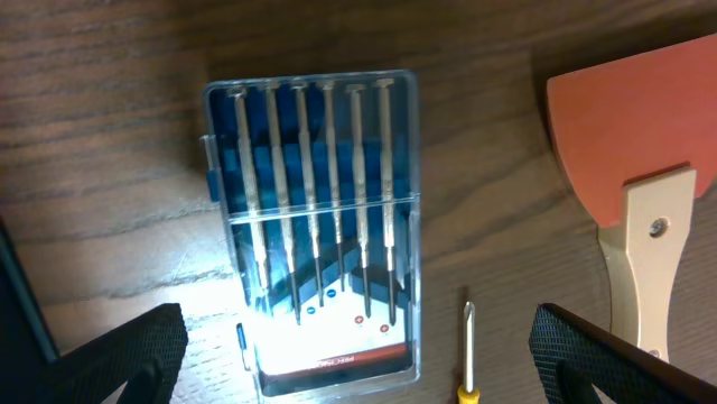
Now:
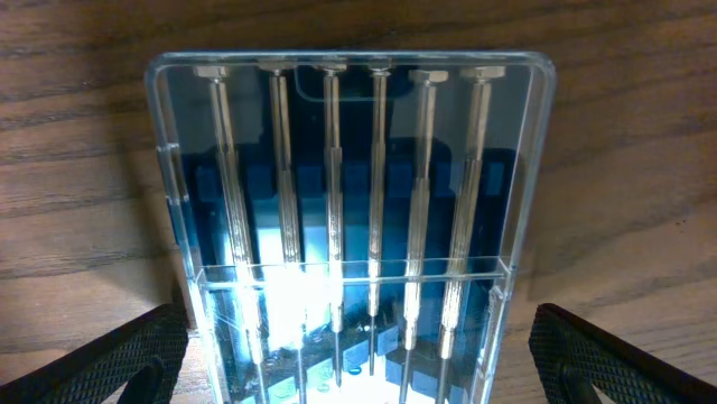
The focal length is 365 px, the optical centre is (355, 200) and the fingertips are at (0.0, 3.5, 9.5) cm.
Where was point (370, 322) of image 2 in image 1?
[338, 248]
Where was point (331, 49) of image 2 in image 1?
[297, 75]
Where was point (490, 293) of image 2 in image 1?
[409, 219]
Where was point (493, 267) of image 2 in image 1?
[408, 195]
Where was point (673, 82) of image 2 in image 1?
[490, 91]
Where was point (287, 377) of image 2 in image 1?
[285, 296]
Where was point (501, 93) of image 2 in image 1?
[394, 94]
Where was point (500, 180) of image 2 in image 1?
[403, 146]
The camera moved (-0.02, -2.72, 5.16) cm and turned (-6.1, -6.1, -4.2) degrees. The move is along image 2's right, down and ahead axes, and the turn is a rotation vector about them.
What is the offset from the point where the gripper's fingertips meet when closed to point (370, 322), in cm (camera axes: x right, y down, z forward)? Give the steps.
Match in image 1: (338, 248)
Lens distortion: small
With the camera's turn undone = (338, 248) rotated by (6.1, 6.1, 4.2) degrees = (375, 209)
Disparity in y = 209 - 322 = -113 px
Pixels from centre = 209 - 200 = 9 px
Depth = (focal length · move down - pixels from centre · move ahead) / disparity = (365 · (-2.72) - 9 · 5.16) / (-113) = (-992.8 - 46.44) / (-113) = -1039.24 / (-113) = 9.2 cm
Right of the camera = (x - centre x) · depth / focal length = (370 - 355) · 9.2 / 365 = 0.4 cm
Down from the camera = (y - centre y) · depth / focal length = (322 - 200) · 9.2 / 365 = 3.1 cm
From the fingertips = (right, down, depth) - fingertips = (0.4, 3.1, 9.2) - (0.0, 3.5, 9.5) = (0.4, -0.4, -0.3) cm
Would the fingertips close on that exact spot? yes
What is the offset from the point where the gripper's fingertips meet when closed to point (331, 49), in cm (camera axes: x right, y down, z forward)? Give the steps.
Match in image 1: (297, 75)
Lens distortion: small, but there's too little parallax to triangulate reliably
Estimated depth ≈ 7.5 cm
Right of the camera = (x - centre x) · depth / focal length = (331 - 355) · 7.5 / 365 = -0.5 cm
Down from the camera = (y - centre y) · depth / focal length = (49 - 200) · 7.5 / 365 = -3.1 cm
From the fingertips = (right, down, depth) - fingertips = (-0.5, -3.1, 7.5) - (0.0, 3.5, 9.5) = (-0.5, -6.6, -2.0) cm
Would the fingertips close on that exact spot? no
